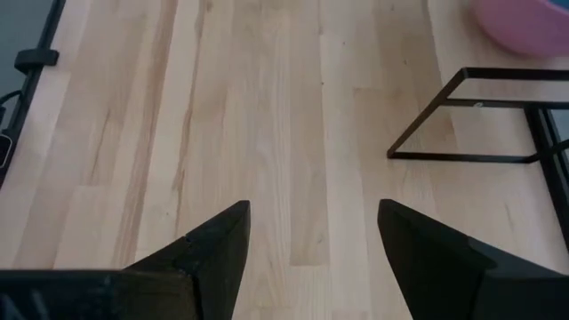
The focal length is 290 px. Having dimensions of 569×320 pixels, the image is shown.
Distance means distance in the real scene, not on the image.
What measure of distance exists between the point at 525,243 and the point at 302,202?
0.282m

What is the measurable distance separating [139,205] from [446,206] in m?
0.391

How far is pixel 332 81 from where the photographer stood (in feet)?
1.414

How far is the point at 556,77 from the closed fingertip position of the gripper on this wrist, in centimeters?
25.1

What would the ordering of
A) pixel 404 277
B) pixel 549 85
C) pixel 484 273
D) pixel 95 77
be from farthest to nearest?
1. pixel 95 77
2. pixel 549 85
3. pixel 404 277
4. pixel 484 273

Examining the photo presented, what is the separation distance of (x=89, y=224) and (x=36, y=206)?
7.4 centimetres

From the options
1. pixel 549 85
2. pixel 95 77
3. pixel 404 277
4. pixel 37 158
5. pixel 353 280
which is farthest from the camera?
pixel 95 77

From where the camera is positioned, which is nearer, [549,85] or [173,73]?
[549,85]

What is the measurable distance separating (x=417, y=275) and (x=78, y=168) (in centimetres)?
42.5

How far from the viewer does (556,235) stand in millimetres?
358

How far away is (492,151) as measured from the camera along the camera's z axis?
0.397m

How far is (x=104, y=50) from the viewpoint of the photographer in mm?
438

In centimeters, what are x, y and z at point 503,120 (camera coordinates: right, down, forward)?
(31.7, -6.0, 41.4)

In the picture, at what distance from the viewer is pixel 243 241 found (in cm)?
9.3

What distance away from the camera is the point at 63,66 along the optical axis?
0.427 metres

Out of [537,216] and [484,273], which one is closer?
[484,273]

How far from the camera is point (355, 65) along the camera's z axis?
44.2 centimetres

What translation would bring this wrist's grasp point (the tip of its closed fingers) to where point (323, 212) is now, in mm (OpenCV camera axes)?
(37, 46, 254)

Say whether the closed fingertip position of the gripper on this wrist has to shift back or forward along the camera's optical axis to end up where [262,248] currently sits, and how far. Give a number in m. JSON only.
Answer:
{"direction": "forward", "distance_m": 0.237}

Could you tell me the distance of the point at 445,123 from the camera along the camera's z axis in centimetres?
41.0

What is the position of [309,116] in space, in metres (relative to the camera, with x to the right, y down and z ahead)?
(0.034, -0.064, 0.409)

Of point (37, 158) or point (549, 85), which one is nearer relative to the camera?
point (549, 85)

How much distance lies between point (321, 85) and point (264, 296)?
0.295 meters

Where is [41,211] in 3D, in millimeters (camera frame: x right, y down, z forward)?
(-303, 61, 353)

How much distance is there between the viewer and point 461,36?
34.4 cm

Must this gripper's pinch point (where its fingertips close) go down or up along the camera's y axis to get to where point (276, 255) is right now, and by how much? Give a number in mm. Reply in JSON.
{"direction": "down", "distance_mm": 94}

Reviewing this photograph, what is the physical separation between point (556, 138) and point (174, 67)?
544 mm
